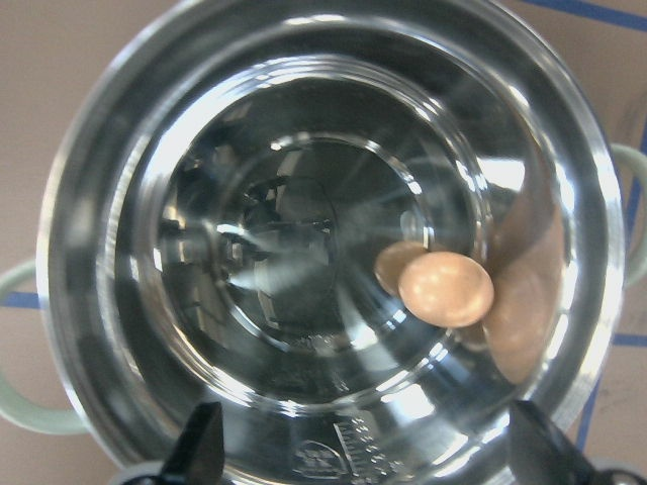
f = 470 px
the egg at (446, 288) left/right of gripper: right
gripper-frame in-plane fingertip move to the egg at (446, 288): right: 51 millimeters, then up: 25 millimeters
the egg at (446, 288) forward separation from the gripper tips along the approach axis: 89 millimeters
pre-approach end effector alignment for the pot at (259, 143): left: 50 millimeters, then up: 102 millimeters
